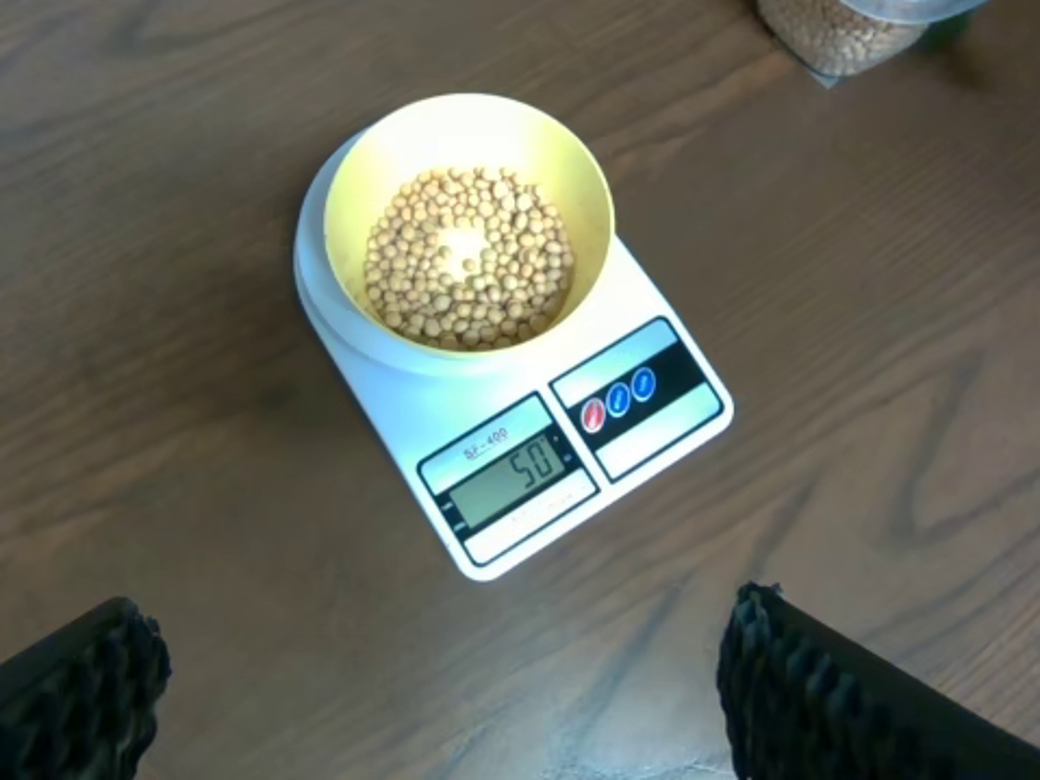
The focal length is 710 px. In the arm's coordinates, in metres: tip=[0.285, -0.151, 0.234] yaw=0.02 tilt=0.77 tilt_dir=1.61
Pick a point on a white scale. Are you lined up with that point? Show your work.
White scale: at (580, 453)
Where the gripper would land, going straight down: (446, 628)
Gap right in the picture ≈ 0.062 m
Gap up in the picture ≈ 0.078 m
Picture right, in the arm's axes = (cos(yaw), sin(yaw)) = (cos(0.02), sin(0.02)) = (1.000, 0.020)
Picture up, in the arm's axes = (-sin(yaw), cos(yaw)) = (-0.020, 1.000)
Move = gap right × picture right + gap up × picture up = 0.062 × (1.000, 0.020) + 0.078 × (-0.020, 1.000) = (0.060, 0.079) m
Target = tip + move = (0.285, -0.151) + (0.060, 0.079) = (0.345, -0.072) m
Length of the move = √(0.060² + 0.079²) = 0.099 m
Lined up (within 0.02 m)? 0.099 ≥ 0.02, so no
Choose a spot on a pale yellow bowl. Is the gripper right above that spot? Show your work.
Pale yellow bowl: at (457, 229)
Where the gripper would land, going straight down: (446, 628)
Gap right in the picture ≈ 0.003 m
Gap up in the picture ≈ 0.175 m
Picture right, in the arm's axes = (cos(yaw), sin(yaw)) = (cos(0.02), sin(0.02)) = (1.000, 0.020)
Picture up, in the arm's axes = (-sin(yaw), cos(yaw)) = (-0.020, 1.000)
Move = gap right × picture right + gap up × picture up = 0.003 × (1.000, 0.020) + 0.175 × (-0.020, 1.000) = (0.000, 0.175) m
Target = tip + move = (0.285, -0.151) + (0.000, 0.175) = (0.285, 0.024) m
Length of the move = √(0.000² + 0.175²) = 0.175 m
Lined up (within 0.02 m)? 0.175 ≥ 0.02, so no
